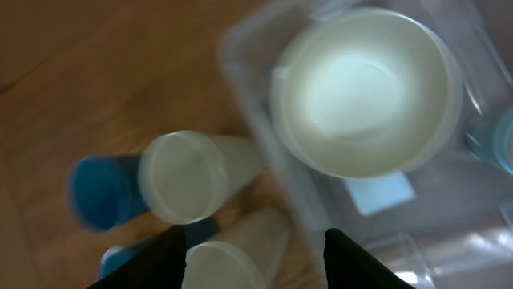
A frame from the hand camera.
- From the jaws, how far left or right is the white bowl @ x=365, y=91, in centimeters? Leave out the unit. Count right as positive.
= 12.6
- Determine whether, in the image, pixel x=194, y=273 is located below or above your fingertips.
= below
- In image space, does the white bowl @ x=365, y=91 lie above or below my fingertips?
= above
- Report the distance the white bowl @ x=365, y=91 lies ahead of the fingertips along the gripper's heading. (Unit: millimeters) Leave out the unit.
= 230
